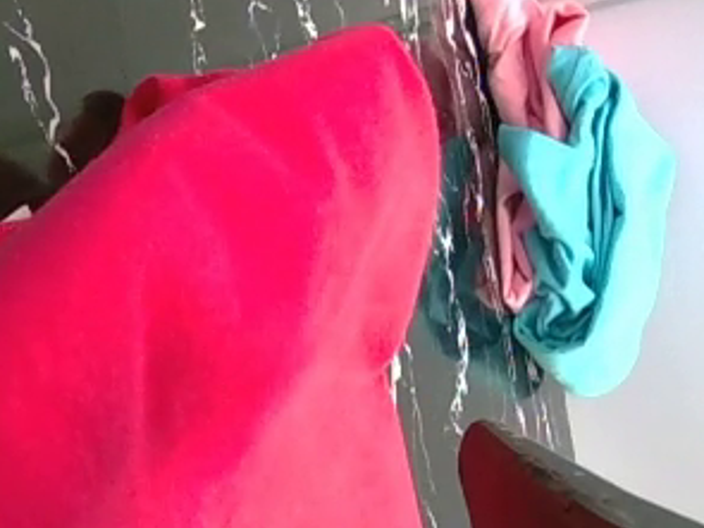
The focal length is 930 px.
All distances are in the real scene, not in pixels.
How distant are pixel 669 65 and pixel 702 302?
0.573 ft

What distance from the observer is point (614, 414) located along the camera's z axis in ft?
2.504

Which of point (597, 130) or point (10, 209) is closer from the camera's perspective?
point (10, 209)

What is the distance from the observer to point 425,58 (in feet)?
1.626

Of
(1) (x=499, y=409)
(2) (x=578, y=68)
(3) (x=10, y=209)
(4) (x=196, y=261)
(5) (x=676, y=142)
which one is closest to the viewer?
(4) (x=196, y=261)

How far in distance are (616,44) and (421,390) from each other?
0.415 m

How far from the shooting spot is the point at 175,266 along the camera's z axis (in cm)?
12.8

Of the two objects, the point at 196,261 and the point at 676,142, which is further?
the point at 676,142

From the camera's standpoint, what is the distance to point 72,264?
11.5 cm

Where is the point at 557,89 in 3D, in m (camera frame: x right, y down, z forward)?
(0.121, -0.104, 0.593)

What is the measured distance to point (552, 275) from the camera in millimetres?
574

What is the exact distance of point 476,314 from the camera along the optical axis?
52.2 centimetres

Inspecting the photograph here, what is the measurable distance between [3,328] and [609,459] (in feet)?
2.374

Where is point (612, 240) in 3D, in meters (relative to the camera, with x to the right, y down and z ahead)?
(0.154, -0.013, 0.593)

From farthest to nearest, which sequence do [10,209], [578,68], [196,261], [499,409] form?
[578,68]
[499,409]
[10,209]
[196,261]

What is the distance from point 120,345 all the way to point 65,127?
0.106 meters

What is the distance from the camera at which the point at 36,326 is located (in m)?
0.106

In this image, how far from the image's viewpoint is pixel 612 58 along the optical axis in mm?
734

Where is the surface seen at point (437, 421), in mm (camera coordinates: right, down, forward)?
(38, 72, 433)

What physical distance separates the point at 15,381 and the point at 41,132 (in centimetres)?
10.9

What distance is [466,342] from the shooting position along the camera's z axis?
49.8 cm

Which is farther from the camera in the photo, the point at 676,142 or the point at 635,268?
the point at 676,142

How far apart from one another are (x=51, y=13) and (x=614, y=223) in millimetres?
452
